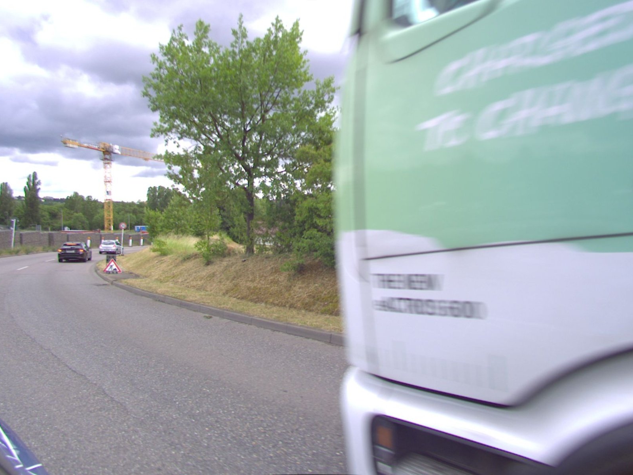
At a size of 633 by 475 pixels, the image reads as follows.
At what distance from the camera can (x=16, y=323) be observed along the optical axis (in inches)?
315

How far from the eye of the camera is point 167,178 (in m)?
18.6

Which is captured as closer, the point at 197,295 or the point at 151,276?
the point at 197,295

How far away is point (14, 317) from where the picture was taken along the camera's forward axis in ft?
28.6

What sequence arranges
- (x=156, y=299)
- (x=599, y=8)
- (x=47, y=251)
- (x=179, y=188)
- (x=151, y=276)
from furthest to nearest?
(x=47, y=251), (x=179, y=188), (x=151, y=276), (x=156, y=299), (x=599, y=8)

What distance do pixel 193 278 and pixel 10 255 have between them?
28.4 meters

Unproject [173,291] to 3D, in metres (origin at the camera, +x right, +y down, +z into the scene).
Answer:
(-4.49, 1.66, 12.38)

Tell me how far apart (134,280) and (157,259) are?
12.0ft

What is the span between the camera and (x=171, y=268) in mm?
16540

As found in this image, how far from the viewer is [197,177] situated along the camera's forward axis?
17.5m

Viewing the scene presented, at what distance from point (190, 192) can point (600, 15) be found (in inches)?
721

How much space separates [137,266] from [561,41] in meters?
23.4

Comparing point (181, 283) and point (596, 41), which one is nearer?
point (596, 41)

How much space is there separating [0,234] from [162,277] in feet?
98.6

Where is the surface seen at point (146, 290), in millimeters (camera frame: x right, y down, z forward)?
(-5572, 1675, 12882)

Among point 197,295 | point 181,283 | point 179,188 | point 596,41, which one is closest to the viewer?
point 596,41

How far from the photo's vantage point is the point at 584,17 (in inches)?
42.3

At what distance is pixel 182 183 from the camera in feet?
62.4

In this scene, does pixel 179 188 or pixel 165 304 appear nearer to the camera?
pixel 165 304

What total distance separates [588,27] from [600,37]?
0.18ft

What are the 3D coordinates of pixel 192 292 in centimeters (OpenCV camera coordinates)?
(-388, 167, 1231)

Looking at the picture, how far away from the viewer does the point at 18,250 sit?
36829 millimetres

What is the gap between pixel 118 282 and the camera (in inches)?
636
